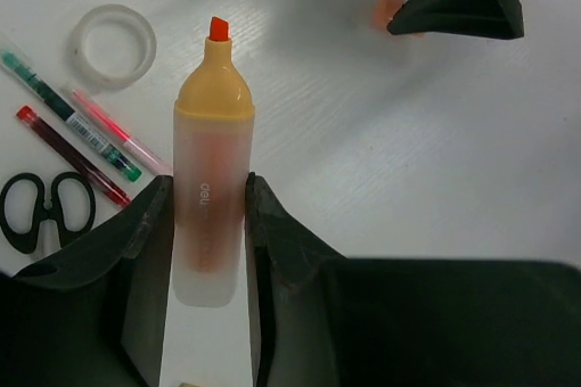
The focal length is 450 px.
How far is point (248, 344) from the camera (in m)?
0.323
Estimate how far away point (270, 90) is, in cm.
31.6
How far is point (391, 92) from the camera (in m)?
0.340
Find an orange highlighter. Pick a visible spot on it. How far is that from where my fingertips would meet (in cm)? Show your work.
Where the fingertips would meet: pixel (207, 185), depth ≈ 14.9 cm
Orange highlighter: pixel (213, 108), depth ≈ 12.3 cm
Ahead = object depth - fingertip depth = 12.3 - 14.9 = -2.6 cm
Right of the fingertips ≈ 0.3 cm
Down from the fingertips ≈ -2.4 cm
Distance = sqrt(ahead^2 + right^2 + down^2) = sqrt((-2.6)^2 + 0.3^2 + (-2.4)^2) = 3.6 cm
